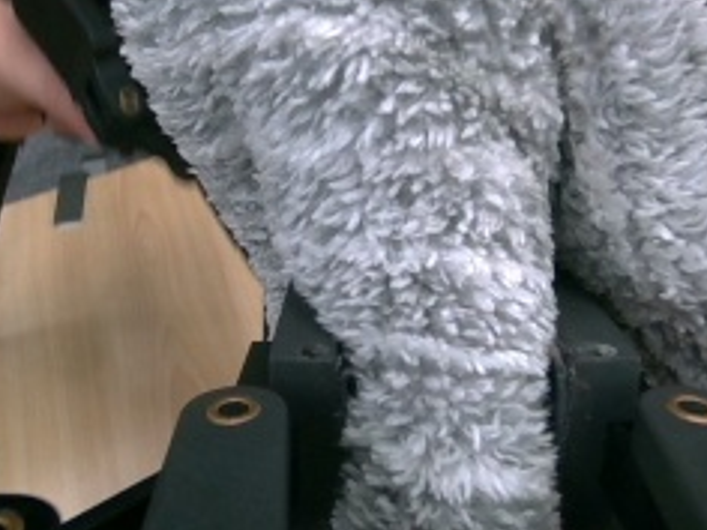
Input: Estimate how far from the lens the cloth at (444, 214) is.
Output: 76mm
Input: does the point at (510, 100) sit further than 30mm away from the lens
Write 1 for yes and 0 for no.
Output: 1
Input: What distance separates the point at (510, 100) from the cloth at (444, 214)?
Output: 16mm
